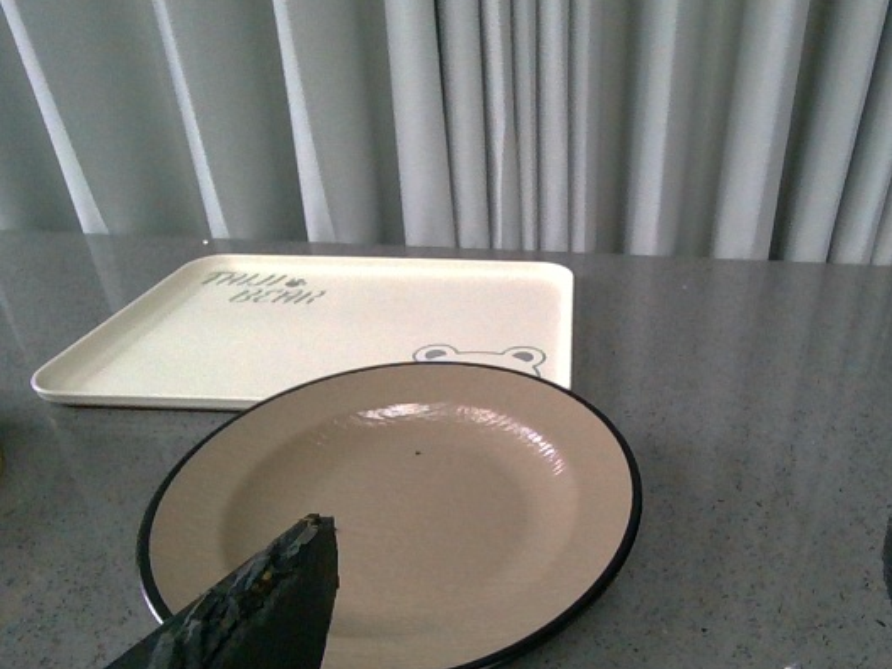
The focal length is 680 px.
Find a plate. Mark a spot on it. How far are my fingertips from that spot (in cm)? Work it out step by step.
Where the fingertips would meet: at (594, 535), depth ≈ 10.0 cm
Plate: at (478, 490), depth ≈ 34.3 cm
Ahead = object depth - fingertip depth = 34.3 - 10.0 = 24.3 cm
Right of the fingertips ≈ -4.0 cm
Down from the fingertips ≈ 3.2 cm
Straight-line distance = √(ahead² + right² + down²) = √(24.3² + (-4.0)² + 3.2²) = 24.8 cm
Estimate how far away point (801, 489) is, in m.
0.384
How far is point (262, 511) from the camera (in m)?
0.318
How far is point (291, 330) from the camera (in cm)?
54.0
